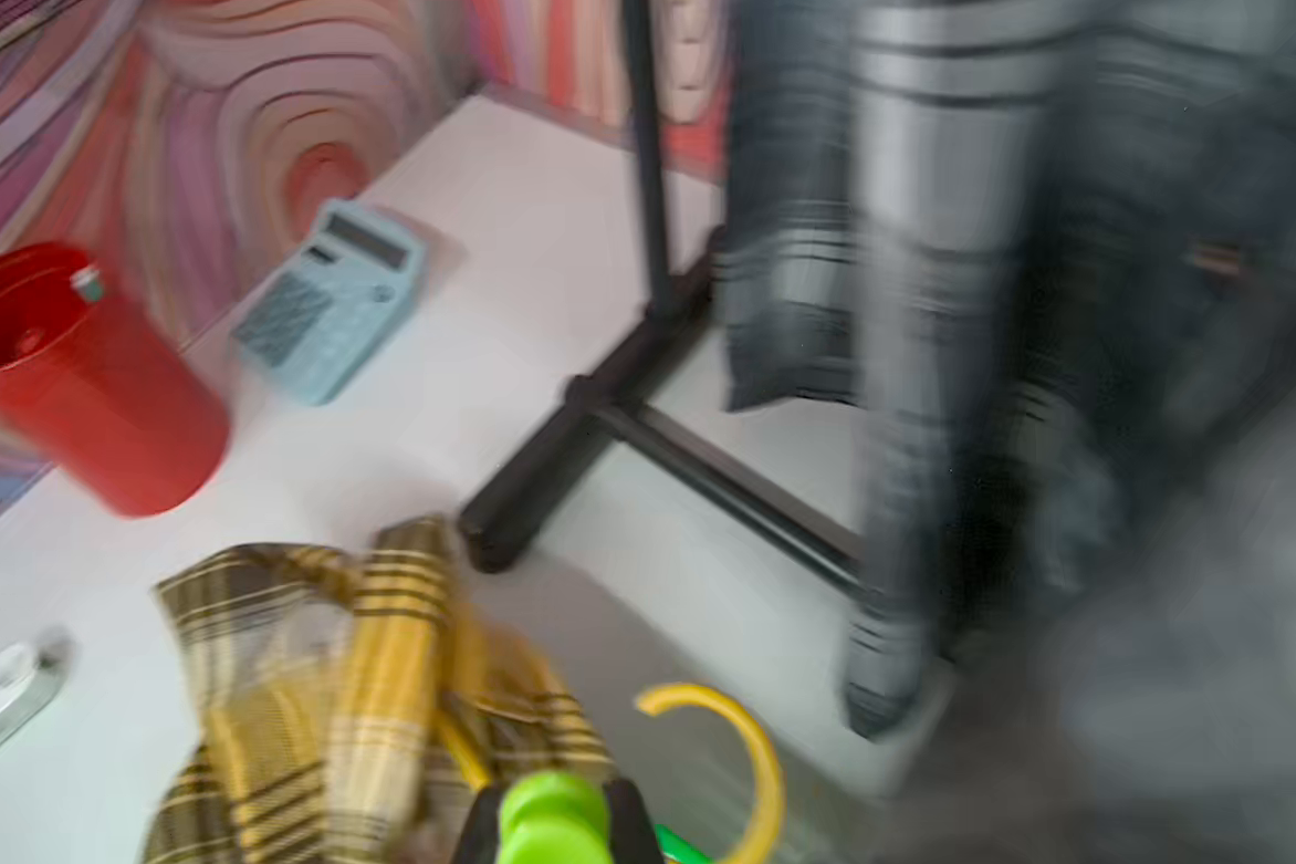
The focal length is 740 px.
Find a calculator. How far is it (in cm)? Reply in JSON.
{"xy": [340, 295], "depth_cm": 58.9}
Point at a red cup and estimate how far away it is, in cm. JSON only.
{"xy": [111, 378], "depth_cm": 45.4}
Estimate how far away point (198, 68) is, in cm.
60.0
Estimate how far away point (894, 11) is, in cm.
15.0
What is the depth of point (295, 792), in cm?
28.4
